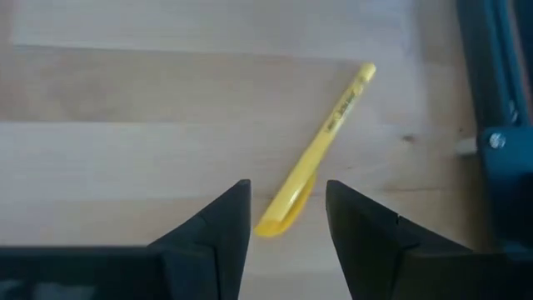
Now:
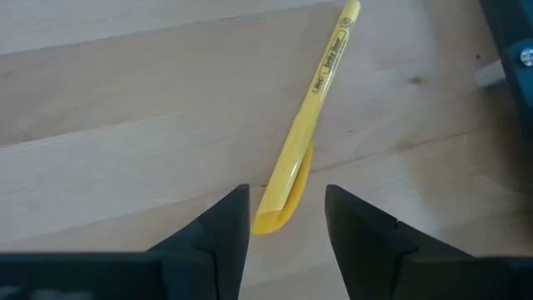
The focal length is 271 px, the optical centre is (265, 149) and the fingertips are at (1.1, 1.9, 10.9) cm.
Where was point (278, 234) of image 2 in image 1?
[277, 241]
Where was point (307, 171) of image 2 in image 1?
[307, 194]
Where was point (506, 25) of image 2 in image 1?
[485, 111]
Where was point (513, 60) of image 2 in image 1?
[484, 140]
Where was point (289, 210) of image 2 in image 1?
[288, 221]
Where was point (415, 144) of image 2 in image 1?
[399, 190]
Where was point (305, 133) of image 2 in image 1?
[312, 163]
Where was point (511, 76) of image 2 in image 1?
[480, 153]
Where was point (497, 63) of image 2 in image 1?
[473, 139]
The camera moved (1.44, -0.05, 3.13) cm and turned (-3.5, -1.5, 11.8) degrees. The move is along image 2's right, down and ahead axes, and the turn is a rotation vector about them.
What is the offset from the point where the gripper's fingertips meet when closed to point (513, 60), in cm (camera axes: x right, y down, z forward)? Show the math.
In image 1: (484, 140)
Lens distortion: small
Without the rotation = (484, 140) rotated by (3.5, 1.5, -11.8) degrees = (490, 76)
Disparity in x = 490 − 513 = -23 px
Pixels from centre = 490 − 265 = 225 px
Depth = (focal length × move right − pixels from centre × move ahead) / disparity = (271 × 1.44 − 225 × 3.13) / (-23) = (390.24 − 704.25) / (-23) = -314.01 / (-23) = 13.7 cm
Right of the camera ≈ 12.7 cm
Down from the camera ≈ -4.6 cm
Offset = (right, down, depth) − fingertips = (12.7, -4.6, 13.7) − (1.1, 1.9, 10.9) = (11.6, -6.5, 2.8) cm
Between the fingers? no
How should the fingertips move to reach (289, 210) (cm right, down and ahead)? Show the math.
In image 1: (288, 221)
Lens distortion: small
Without the rotation = (288, 221) rotated by (3.5, 1.5, -11.8) degrees = (307, 197)
Disparity in x = 307 − 289 = 18 px
Pixels from centre = 307 − 265 = 42 px
Depth = (focal length × move right − pixels from centre × move ahead) / disparity = (271 × 1.44 − 42 × 3.13) / 18 = (390.24 − 131.46) / 18 = 258.78 / 18 = 14.4 cm
Right of the camera = (x − centre x) × depth / focal length = (289 − 265) × 14.4 / 271 = 1.3 cm
Down from the camera = (y − centre y) × depth / focal length = (210 − 149) × 14.4 / 271 = 3.2 cm
Offset = (right, down, depth) − fingertips = (1.3, 3.2, 14.4) − (1.1, 1.9, 10.9) = (0.2, 1.3, 3.5) cm
Between the fingers? no
